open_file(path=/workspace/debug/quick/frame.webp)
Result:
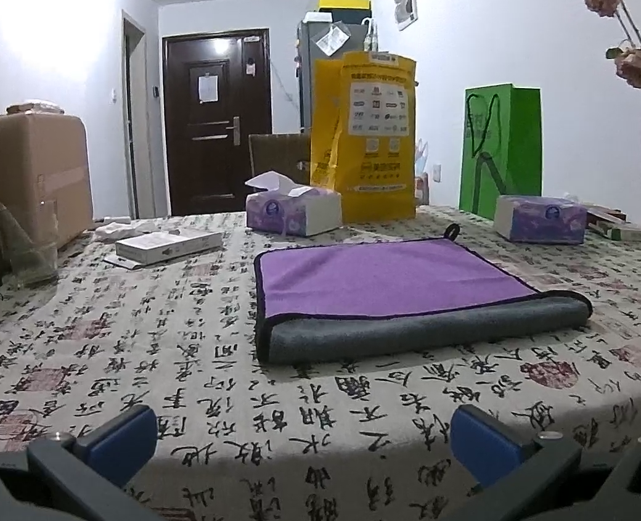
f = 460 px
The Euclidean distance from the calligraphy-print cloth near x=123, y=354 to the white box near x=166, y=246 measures 28.6 cm.
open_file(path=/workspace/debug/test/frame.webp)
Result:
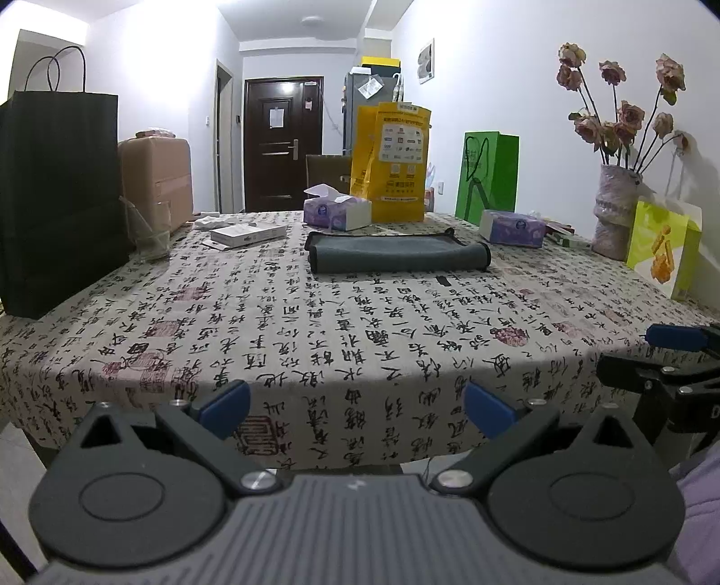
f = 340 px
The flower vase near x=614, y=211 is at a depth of 63.9 cm.
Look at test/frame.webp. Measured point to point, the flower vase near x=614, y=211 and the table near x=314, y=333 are 79.1 cm apart.
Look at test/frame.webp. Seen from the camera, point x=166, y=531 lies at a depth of 3.9 cm.
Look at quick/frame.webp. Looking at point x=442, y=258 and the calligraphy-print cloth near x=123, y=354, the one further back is point x=442, y=258.
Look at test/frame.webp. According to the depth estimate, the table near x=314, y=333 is 33.1 cm from the camera.
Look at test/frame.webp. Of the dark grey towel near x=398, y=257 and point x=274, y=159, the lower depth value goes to the dark grey towel near x=398, y=257.
